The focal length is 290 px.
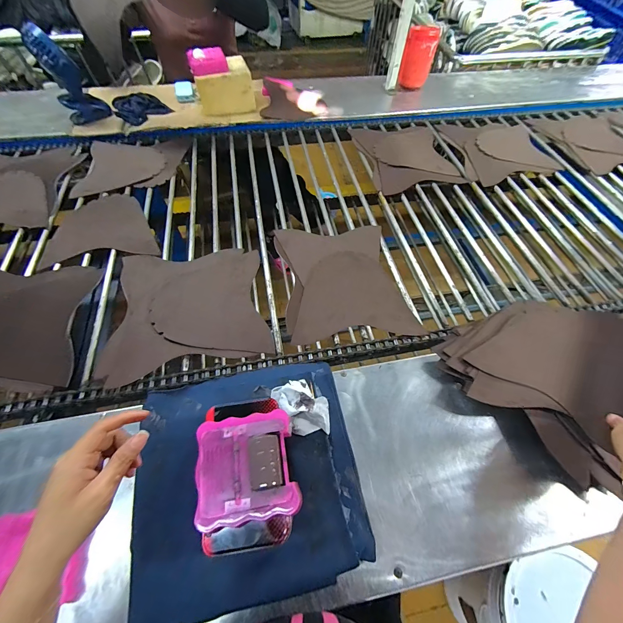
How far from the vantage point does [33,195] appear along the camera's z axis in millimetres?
755

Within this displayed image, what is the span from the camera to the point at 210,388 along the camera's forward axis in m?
0.498

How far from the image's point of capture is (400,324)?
1.961ft

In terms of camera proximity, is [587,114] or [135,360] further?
[587,114]

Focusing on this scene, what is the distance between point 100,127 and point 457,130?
3.822ft

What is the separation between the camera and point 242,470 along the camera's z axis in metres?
0.320

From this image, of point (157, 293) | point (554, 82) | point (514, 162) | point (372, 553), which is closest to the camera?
point (372, 553)

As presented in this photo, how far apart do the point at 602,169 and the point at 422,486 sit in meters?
1.142

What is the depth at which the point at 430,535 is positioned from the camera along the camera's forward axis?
40.2cm

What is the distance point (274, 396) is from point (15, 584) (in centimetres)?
29.3

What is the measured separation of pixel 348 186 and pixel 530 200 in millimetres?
517

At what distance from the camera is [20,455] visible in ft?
1.446

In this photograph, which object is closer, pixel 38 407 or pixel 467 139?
pixel 38 407

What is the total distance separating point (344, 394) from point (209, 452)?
0.242 m

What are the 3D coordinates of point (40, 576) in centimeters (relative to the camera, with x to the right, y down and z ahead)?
(-22.4, 21.9, 24.3)

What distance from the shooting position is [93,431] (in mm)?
283

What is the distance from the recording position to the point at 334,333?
0.587 meters

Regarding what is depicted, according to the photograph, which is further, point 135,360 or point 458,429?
point 135,360

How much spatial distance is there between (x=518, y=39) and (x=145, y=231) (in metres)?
1.649

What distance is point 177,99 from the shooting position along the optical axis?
1.001 metres

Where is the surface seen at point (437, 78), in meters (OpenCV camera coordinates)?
(0.533, -0.984, 1.237)

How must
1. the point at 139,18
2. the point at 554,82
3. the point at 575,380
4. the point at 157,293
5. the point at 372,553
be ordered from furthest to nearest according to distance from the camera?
1. the point at 554,82
2. the point at 139,18
3. the point at 157,293
4. the point at 575,380
5. the point at 372,553

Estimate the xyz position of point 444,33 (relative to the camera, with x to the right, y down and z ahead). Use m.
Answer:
(0.596, -1.246, 1.318)
